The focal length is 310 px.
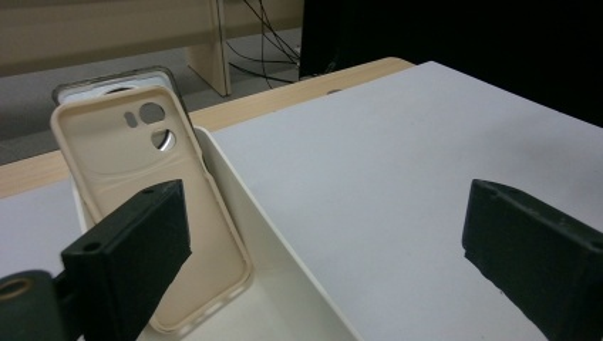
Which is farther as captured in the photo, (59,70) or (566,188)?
(59,70)

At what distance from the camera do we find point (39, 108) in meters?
1.685

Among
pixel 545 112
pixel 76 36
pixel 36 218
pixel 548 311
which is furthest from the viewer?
pixel 76 36

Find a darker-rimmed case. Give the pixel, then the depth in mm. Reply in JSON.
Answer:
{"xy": [107, 81], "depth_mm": 220}

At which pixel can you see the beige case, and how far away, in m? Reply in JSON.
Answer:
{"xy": [194, 209], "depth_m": 0.240}

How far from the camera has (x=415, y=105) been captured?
502 mm

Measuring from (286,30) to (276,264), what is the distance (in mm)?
1985

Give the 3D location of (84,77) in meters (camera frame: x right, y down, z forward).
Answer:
(-1.396, -0.604, 1.975)

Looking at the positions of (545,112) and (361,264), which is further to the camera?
(545,112)

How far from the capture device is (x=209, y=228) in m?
0.243

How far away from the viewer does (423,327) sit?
0.767ft

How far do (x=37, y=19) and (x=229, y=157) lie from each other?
1.374 meters

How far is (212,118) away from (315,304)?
37.9cm

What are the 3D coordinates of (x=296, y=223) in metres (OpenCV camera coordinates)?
(-0.004, 0.052, 0.305)

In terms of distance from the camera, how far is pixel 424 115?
48.0cm

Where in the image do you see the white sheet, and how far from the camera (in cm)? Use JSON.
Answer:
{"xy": [397, 164], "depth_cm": 38.5}

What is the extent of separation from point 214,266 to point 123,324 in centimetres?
18.5

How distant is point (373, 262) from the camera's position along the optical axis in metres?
0.276

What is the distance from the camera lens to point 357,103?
0.497 m

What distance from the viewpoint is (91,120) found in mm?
210
